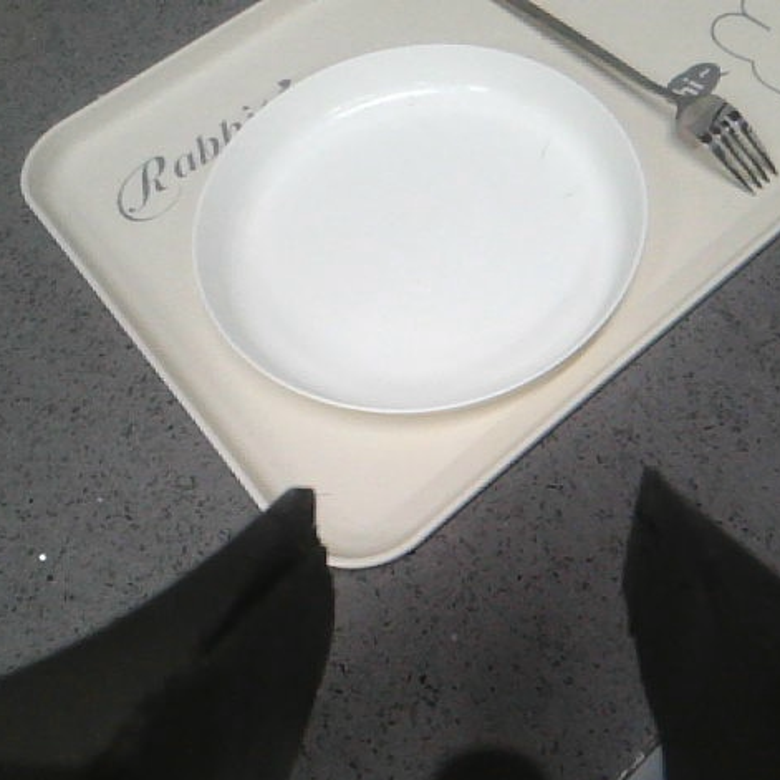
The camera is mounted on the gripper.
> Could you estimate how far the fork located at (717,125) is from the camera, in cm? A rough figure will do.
34
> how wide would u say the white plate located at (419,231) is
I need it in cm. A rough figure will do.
18
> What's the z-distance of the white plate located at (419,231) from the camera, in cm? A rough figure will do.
35
